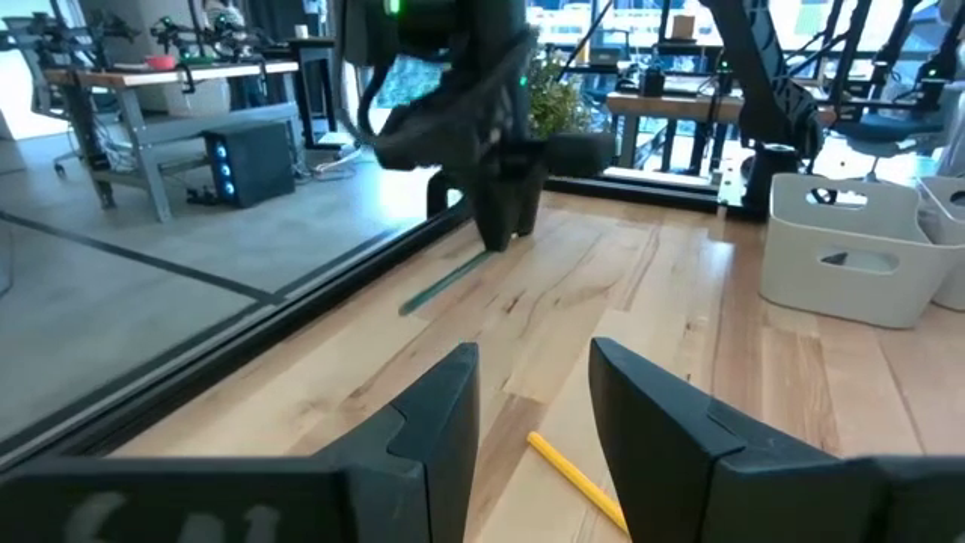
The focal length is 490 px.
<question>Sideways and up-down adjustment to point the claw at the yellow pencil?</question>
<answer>Right 32 millimetres, then down 147 millimetres.</answer>
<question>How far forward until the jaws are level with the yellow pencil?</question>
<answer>About 140 millimetres.</answer>
